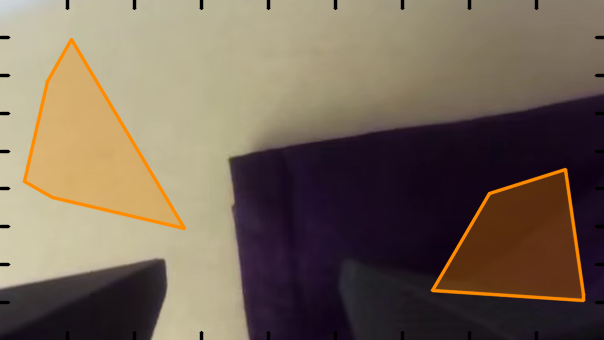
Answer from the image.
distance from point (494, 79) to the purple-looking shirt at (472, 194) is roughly 8.5 cm
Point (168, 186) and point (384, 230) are 10.3 cm apart.
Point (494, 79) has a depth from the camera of 21.7 cm.
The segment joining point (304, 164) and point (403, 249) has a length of 5.6 cm.
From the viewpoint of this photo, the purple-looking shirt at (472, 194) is 17.4 cm away.
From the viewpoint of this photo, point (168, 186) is 19.0 cm away.
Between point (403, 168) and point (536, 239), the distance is 7.3 cm.
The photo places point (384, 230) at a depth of 16.9 cm.
